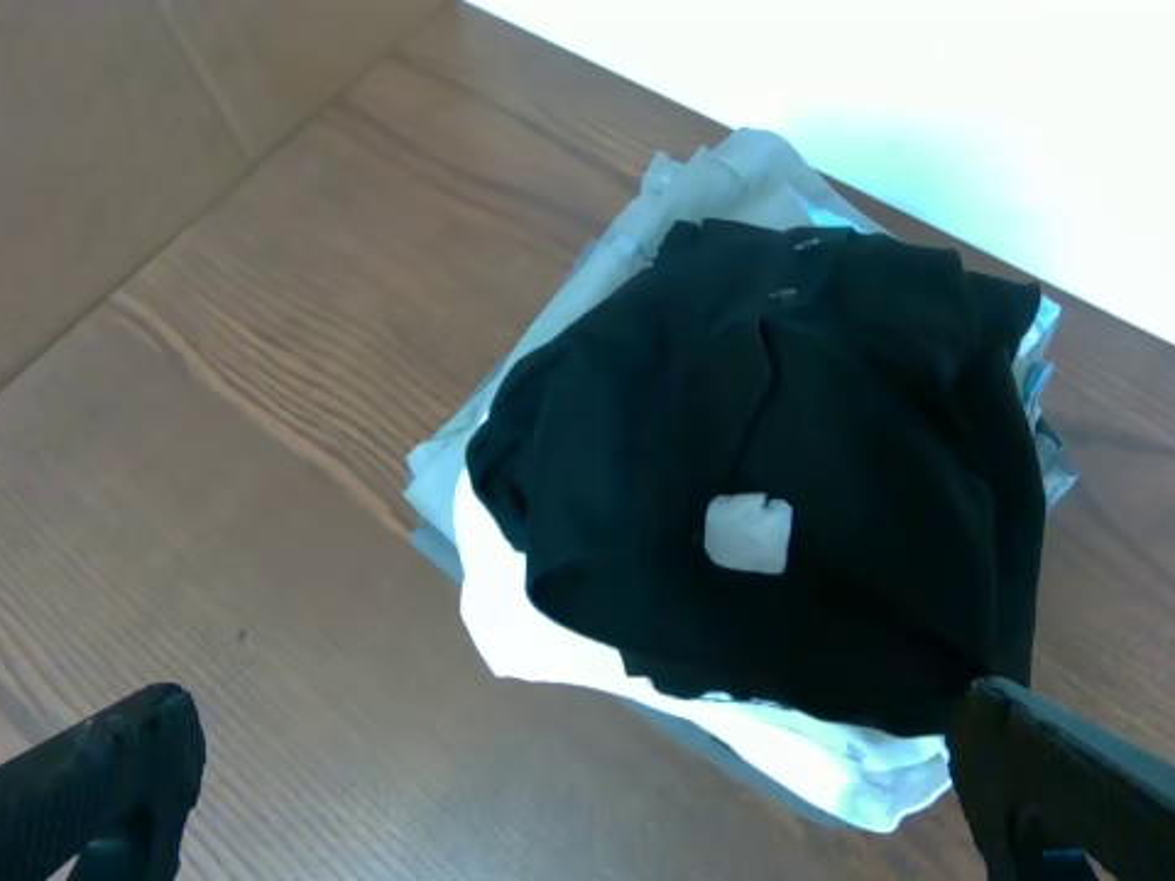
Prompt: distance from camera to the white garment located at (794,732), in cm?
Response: 29.7 cm.

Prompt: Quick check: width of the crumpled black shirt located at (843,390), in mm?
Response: 223 mm.

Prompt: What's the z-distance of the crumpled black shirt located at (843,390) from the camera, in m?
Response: 0.283 m.

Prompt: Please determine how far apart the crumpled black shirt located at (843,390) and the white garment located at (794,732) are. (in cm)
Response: 12.9 cm.

